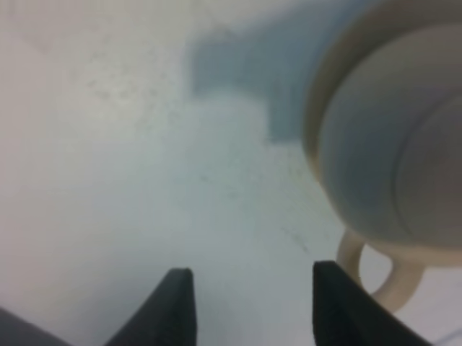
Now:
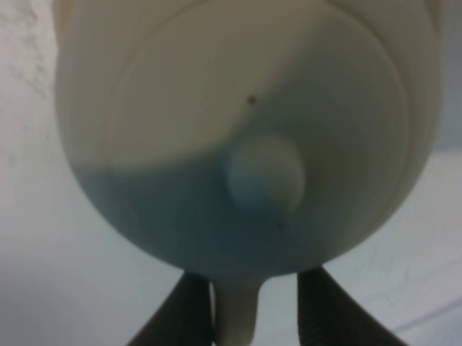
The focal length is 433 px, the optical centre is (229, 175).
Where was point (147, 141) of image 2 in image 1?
[419, 170]
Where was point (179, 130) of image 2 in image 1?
[442, 164]
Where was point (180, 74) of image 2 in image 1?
[447, 131]
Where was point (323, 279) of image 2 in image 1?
on the gripper
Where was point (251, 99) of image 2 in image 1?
out of view
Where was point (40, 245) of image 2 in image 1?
[233, 261]
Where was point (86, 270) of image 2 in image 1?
[263, 284]
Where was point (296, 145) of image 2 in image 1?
out of view
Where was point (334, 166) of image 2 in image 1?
out of view
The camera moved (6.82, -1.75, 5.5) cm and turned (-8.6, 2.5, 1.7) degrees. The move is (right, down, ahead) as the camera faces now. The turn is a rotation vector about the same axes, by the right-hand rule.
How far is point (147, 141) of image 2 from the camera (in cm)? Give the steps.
In image 1: (419, 170)
Lens distortion: small
Corrected for the turn = (419, 170) rotated by (8.6, -2.5, -1.7) degrees = (398, 100)
Parallax in x = 398 - 147 = 251 px
Pixels from centre = 398 - 229 = 169 px
Depth = (focal length · move right - pixels from centre · move ahead) / parallax = (433 · 6.82 - 169 · 5.5) / 251 = (2953.06 - 929.5) / 251 = 2023.56 / 251 = 8.1 cm
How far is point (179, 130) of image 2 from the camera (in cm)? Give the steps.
In image 1: (442, 164)
Lens distortion: small
Corrected for the turn = (442, 164) rotated by (8.6, -2.5, -1.7) degrees = (421, 93)
Parallax in x = 421 - 179 = 242 px
Pixels from centre = 421 - 229 = 192 px
Depth = (focal length · move right - pixels from centre · move ahead) / parallax = (433 · 6.82 - 192 · 5.5) / 242 = (2953.06 - 1056) / 242 = 1897.06 / 242 = 7.8 cm
